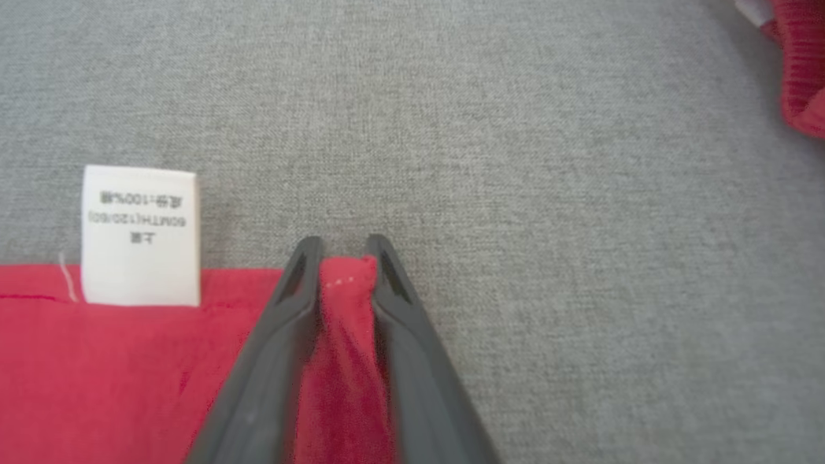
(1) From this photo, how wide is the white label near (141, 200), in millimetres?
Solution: Approximately 26 millimetres
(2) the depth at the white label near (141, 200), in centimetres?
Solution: Approximately 8.8 centimetres
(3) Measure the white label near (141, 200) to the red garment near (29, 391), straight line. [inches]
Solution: Approximately 2.1 inches
